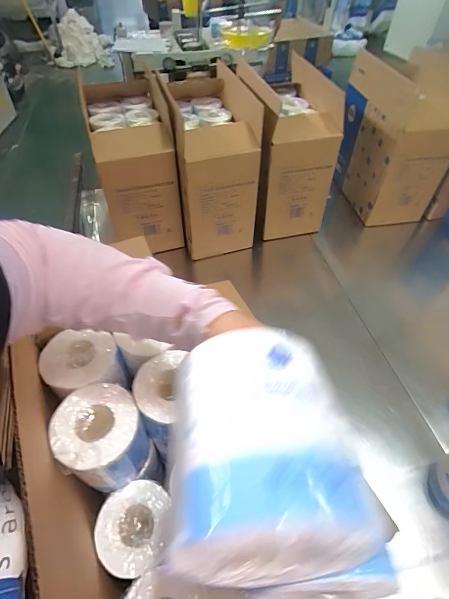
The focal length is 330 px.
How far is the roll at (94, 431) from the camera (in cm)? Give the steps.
Edges: (77, 389), (121, 488)
Physical size ~ 14.0 cm
Size in pixels = sqrt((121 - 77)**2 + (488 - 389)**2) = 108 px
Depth = focal length * physical size / size in pixels = 330 * 14.0 / 108 = 42.8 cm
